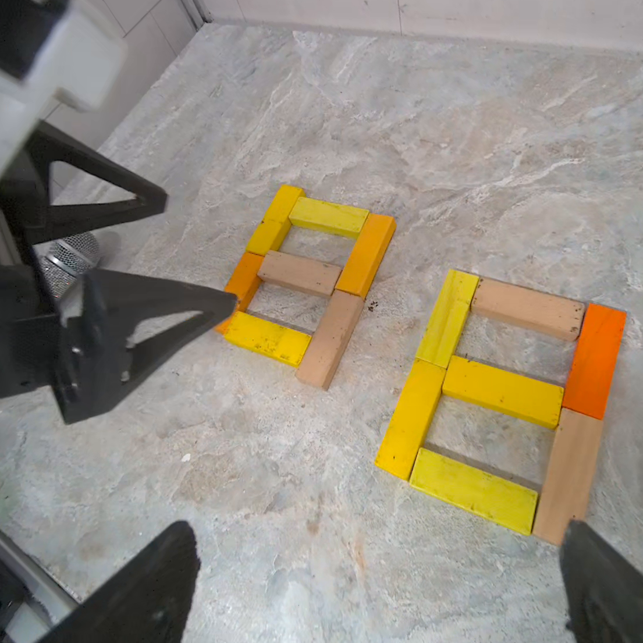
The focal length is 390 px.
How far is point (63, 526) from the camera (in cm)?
36.8
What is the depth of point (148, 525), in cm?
35.0
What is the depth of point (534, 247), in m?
0.388
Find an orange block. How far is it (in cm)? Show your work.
Pixel: (604, 321)
Edges: (581, 412), (606, 307)
Span in the image = √((606 − 581)² + (412 − 307)²) = 108 px
Real span ≈ 8.9 cm
Distance from the camera = focal length × real span ÷ span in the image = 390 × 8.9 ÷ 108 = 32.1 cm
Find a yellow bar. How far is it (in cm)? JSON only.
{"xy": [453, 481], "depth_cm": 30.1}
